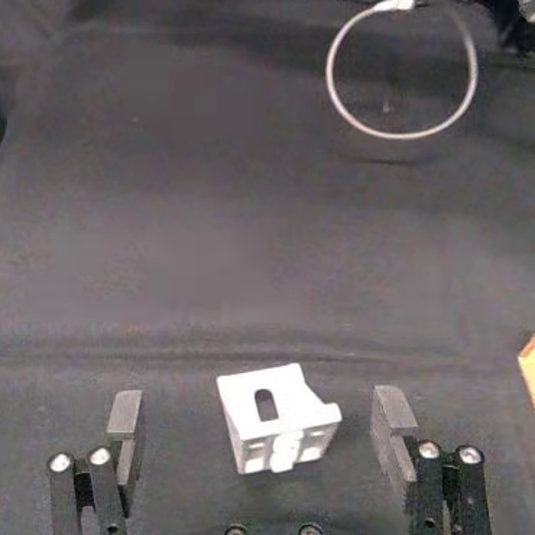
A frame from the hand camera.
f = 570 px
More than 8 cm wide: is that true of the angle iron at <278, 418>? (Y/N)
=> N
